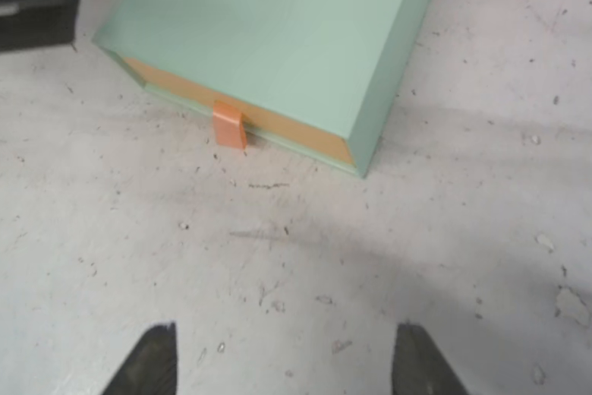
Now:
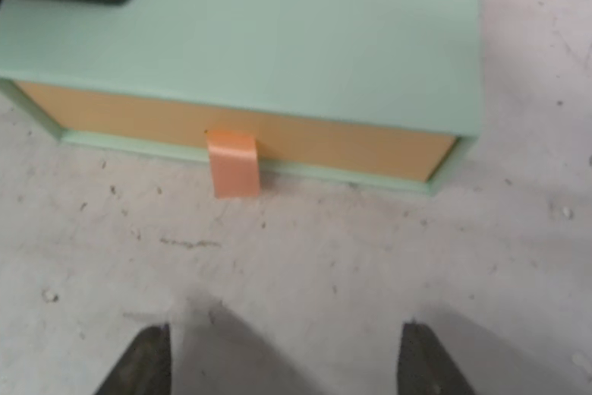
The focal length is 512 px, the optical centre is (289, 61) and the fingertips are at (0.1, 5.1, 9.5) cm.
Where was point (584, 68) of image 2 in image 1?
[552, 31]
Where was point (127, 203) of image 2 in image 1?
[225, 163]
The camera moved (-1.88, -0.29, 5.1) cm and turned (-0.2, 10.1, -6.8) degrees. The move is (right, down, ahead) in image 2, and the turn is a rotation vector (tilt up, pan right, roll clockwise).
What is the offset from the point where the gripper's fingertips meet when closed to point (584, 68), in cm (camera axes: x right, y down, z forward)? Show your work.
In image 1: (552, 31)
Lens distortion: small
Without the rotation = (552, 31) rotated by (0.2, -10.1, 6.8) degrees = (448, 55)
Parallax in x = 448 - 584 = -136 px
Pixels from centre = 448 - 289 = 159 px
Depth = (focal length * move right - pixels from centre * move ahead) / parallax = (512 * (-1.88) - 159 * 5.1) / (-136) = (-962.56 - 810.9) / (-136) = -1773.46 / (-136) = 13.0 cm
Right of the camera = (x - centre x) * depth / focal length = (584 - 289) * 13.0 / 512 = 7.5 cm
Down from the camera = (y - centre y) * depth / focal length = (68 - 61) * 13.0 / 512 = 0.2 cm
Offset = (right, down, depth) - fingertips = (7.5, 0.2, 13.0) - (0.1, 5.1, 9.5) = (7.4, -4.9, 3.5) cm
If I closed now, would that point be between the fingertips? no
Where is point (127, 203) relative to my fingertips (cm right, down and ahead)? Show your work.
In image 1: (225, 163)
Lens distortion: small
Without the rotation = (225, 163) rotated by (0.2, -10.1, 6.8) degrees = (118, 151)
Parallax in y = 151 - 203 = -52 px
Pixels from centre = 151 - 61 = 90 px
Depth = (focal length * move down - pixels from centre * move ahead) / parallax = (512 * (-0.29) - 90 * 5.1) / (-52) = (-148.48 - 459) / (-52) = -607.48 / (-52) = 11.7 cm
Right of the camera: about -3.7 cm
Down from the camera: about 3.0 cm
Offset = (right, down, depth) - fingertips = (-3.7, 3.0, 11.7) - (0.1, 5.1, 9.5) = (-3.8, -2.1, 2.2) cm
If I closed now, would that point be between the fingertips? no
